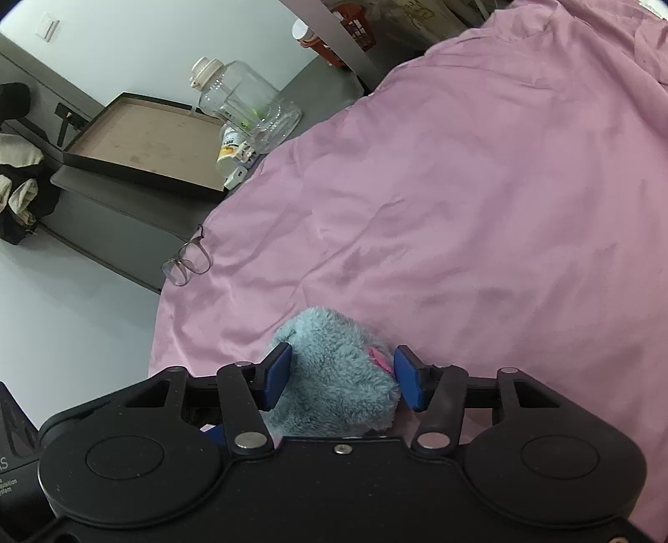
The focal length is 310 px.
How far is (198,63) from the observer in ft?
1.352

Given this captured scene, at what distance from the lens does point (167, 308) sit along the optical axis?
45.0 cm

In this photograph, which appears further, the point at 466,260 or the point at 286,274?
the point at 286,274

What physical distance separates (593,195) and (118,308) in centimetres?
162.9

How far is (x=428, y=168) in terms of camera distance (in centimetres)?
21.6

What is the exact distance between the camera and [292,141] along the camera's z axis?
0.365 meters

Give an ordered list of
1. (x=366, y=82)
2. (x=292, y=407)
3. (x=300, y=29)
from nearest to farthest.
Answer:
(x=292, y=407), (x=300, y=29), (x=366, y=82)

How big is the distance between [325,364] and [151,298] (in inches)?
62.58

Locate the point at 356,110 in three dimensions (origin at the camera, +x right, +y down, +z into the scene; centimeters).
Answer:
(1.6, -18.3, 31.4)

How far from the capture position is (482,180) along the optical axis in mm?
180

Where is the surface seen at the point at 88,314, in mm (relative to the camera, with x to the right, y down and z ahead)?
(-1143, 178, 1055)

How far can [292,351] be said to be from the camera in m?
0.135

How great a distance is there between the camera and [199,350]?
1.083ft

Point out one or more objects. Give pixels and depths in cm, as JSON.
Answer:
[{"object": "plush", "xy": [334, 376], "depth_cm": 12.7}, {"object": "dark tray", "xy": [146, 142], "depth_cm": 59.3}]

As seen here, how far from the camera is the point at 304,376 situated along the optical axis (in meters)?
0.131

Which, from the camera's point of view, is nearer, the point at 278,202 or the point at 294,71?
the point at 278,202

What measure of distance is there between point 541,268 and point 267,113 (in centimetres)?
51.8

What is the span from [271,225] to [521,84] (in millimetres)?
282
